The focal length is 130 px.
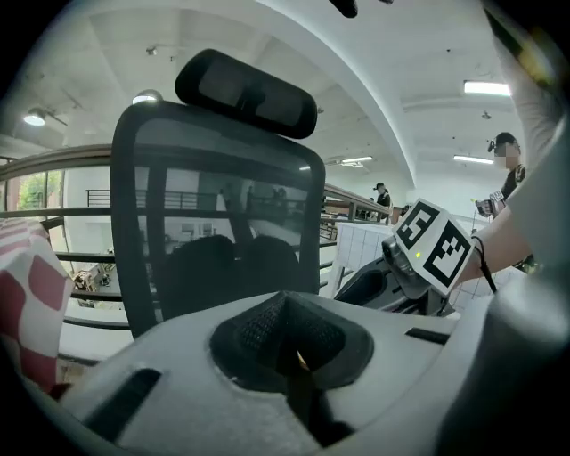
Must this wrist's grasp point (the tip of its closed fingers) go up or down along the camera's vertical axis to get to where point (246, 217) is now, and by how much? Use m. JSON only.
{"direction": "up", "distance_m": 0.073}

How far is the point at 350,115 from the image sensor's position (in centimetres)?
258.8

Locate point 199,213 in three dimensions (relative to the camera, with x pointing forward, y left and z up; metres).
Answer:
(0.220, 0.154, 0.024)

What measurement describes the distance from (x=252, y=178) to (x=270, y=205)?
74 mm

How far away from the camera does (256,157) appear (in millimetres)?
297

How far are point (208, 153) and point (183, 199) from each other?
0.350 feet

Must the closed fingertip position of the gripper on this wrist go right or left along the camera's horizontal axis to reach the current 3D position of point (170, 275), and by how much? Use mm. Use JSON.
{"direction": "left", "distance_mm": 196}

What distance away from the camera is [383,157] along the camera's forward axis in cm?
407.4

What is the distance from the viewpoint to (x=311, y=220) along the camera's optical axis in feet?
1.246

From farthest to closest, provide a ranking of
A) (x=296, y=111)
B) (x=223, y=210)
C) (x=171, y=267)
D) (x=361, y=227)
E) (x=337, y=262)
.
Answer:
(x=337, y=262) → (x=361, y=227) → (x=296, y=111) → (x=223, y=210) → (x=171, y=267)

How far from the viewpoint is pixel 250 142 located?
29.0 centimetres

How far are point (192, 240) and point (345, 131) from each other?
15.369ft

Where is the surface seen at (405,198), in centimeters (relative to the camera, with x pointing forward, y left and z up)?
(389.8, -443.1, 104.8)

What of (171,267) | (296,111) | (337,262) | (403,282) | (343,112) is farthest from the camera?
(343,112)

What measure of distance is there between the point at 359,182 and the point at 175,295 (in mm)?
6372

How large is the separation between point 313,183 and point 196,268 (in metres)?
0.367

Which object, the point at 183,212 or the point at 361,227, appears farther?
the point at 361,227

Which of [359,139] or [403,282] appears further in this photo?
[359,139]

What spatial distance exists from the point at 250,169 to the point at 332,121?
4140mm

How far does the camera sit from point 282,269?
1.069 ft

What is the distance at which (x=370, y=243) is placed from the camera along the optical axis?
0.606 meters

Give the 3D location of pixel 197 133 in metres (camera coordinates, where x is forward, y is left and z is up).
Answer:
(0.213, 0.176, 0.190)

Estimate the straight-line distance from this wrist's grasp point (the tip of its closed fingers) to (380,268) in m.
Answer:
0.150

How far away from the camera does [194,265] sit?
208 mm

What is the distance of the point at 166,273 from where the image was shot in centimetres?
17.2

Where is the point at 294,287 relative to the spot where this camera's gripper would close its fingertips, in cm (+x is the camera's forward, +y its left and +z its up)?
(22.7, -1.8, -10.6)

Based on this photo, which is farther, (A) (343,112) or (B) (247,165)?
(A) (343,112)
